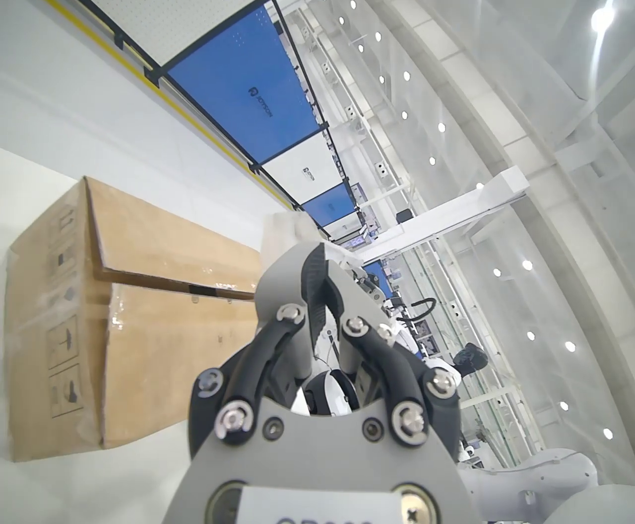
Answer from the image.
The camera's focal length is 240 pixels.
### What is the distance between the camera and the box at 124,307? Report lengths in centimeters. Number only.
17.7

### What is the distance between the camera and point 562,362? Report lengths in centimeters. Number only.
455.7

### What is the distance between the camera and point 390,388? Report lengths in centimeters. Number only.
6.6

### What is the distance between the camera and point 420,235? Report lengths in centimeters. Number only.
571.5

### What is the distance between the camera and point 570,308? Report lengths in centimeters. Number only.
413.5

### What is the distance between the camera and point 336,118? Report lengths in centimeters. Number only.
583.0

